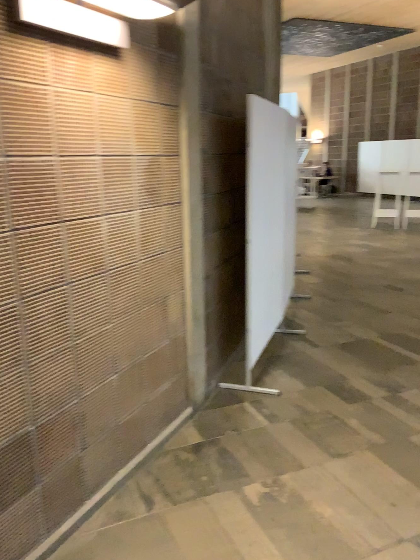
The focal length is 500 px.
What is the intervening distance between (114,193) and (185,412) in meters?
1.49

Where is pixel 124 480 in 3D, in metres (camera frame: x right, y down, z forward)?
(-0.42, 0.99, 2.50)

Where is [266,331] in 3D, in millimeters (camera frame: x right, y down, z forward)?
(451, 411, 4054)

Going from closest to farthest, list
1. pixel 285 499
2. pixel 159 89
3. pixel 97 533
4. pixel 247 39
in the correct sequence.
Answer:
1. pixel 97 533
2. pixel 285 499
3. pixel 159 89
4. pixel 247 39

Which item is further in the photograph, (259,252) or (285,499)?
(259,252)

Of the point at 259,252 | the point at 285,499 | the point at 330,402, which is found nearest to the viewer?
the point at 285,499

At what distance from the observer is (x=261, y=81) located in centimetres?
453

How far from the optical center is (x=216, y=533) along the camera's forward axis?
218cm

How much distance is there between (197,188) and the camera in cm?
307

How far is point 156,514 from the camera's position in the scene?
90.0 inches

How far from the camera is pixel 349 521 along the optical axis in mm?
2224

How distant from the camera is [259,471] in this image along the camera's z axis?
258 centimetres

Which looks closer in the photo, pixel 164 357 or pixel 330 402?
pixel 164 357

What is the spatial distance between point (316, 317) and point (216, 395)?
1872mm

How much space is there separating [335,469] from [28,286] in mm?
1760

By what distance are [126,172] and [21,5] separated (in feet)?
2.78

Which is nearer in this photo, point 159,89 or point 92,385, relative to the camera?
point 92,385

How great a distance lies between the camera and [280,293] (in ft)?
15.4

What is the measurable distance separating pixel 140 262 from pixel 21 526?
126 centimetres

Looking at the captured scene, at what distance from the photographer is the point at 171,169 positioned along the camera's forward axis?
2759 millimetres

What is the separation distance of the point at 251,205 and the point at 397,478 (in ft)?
6.23

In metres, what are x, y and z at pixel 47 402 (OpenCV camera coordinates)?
(-0.65, 0.49, 2.03)

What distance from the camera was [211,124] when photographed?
131 inches
